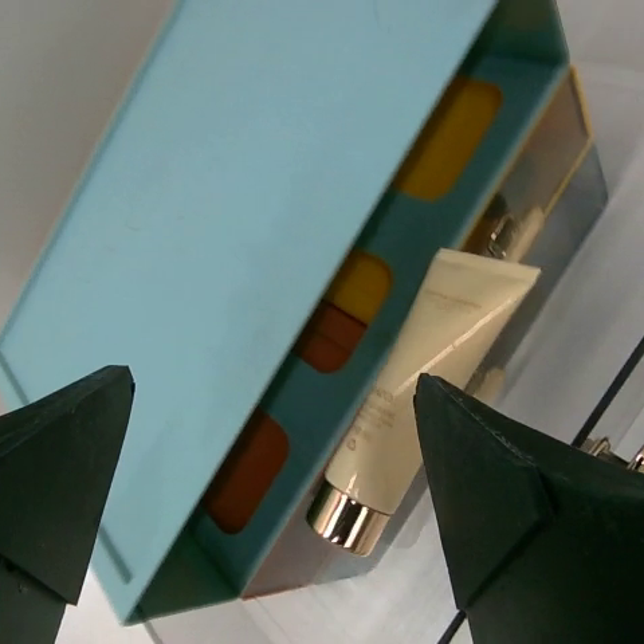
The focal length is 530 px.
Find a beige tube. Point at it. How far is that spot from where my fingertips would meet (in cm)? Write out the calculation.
Where the fingertips would meet: at (269, 386), depth ≈ 14.9 cm
Beige tube: at (471, 294), depth ≈ 23.2 cm
Forward = object depth − fingertip depth = 23.2 − 14.9 = 8.3 cm
Right of the fingertips ≈ 8.6 cm
Down from the fingertips ≈ -3.1 cm
Total distance = √(forward² + right² + down²) = √(8.3² + 8.6² + (-3.1)²) = 12.3 cm
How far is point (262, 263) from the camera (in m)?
0.237
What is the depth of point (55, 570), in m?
0.106
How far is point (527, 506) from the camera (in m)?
0.080
